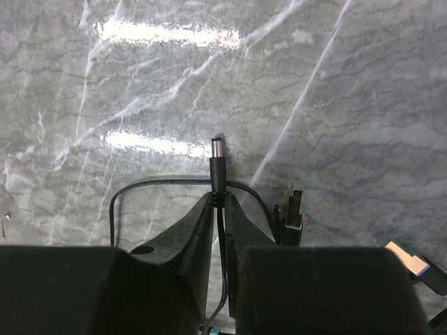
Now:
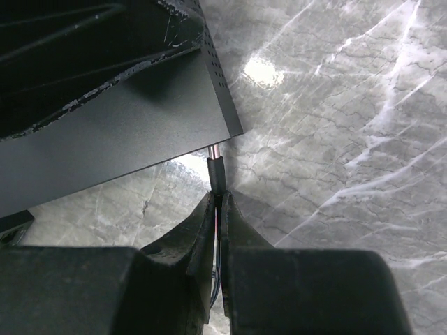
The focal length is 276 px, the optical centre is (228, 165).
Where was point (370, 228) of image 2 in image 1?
[127, 76]
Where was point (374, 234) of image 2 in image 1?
[133, 80]
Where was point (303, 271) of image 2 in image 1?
on the gripper
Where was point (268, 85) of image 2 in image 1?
out of view
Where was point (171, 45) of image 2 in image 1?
out of view
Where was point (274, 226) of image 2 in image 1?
[66, 113]
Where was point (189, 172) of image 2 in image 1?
out of view
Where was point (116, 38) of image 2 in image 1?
out of view
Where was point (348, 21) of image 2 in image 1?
out of view
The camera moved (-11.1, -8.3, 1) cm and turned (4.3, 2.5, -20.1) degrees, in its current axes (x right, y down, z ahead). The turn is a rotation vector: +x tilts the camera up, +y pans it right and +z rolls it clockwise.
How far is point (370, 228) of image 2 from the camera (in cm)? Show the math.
Match in image 1: (127, 76)
Lens distortion: small
With the camera's turn undone = (127, 76) rotated by (-4.3, -2.5, 20.1) degrees = (149, 66)
Shift in x = 149 - 370 = -221 px
Pixels from centre = 149 - 228 = -79 px
Depth = (focal length * move right - pixels from centre * move ahead) / shift = (276 * (-11.1) - (-79) * 1) / (-221) = (-3063.6 - (-79)) / (-221) = -2984.6 / (-221) = 13.5 cm
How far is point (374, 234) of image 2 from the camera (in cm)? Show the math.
Match in image 1: (133, 80)
Lens distortion: small
With the camera's turn undone = (133, 80) rotated by (-4.3, -2.5, 20.1) degrees = (153, 72)
Shift in x = 153 - 374 = -221 px
Pixels from centre = 153 - 228 = -75 px
Depth = (focal length * move right - pixels from centre * move ahead) / shift = (276 * (-11.1) - (-75) * 1) / (-221) = (-3063.6 - (-75)) / (-221) = -2988.6 / (-221) = 13.5 cm
